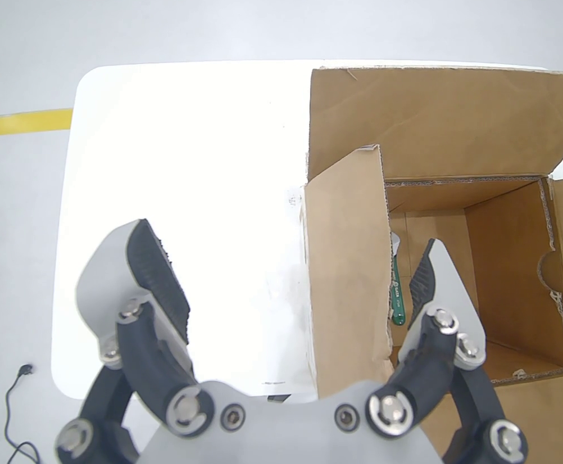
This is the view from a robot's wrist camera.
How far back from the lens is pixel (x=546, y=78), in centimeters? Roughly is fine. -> 22 centimetres
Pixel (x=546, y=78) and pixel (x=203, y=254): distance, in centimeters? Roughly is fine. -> 48 centimetres
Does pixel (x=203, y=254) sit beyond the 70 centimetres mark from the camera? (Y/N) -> N
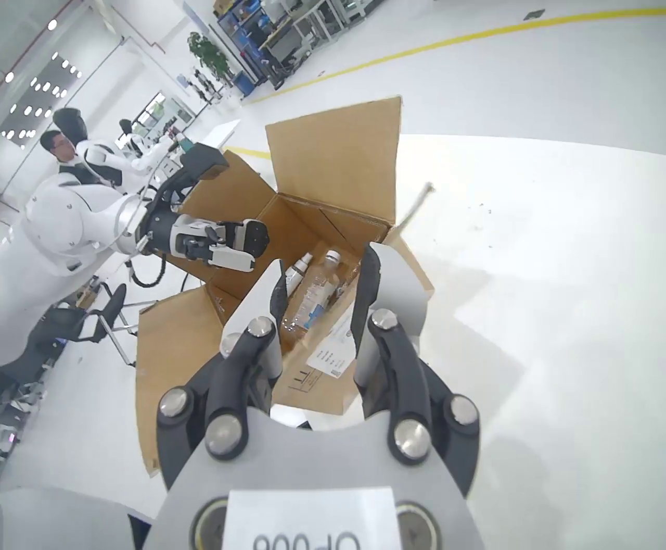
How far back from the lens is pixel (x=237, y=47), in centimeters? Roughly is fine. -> 430 centimetres
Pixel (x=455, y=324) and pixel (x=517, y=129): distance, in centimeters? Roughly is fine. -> 133 centimetres
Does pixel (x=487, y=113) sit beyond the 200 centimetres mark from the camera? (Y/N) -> N
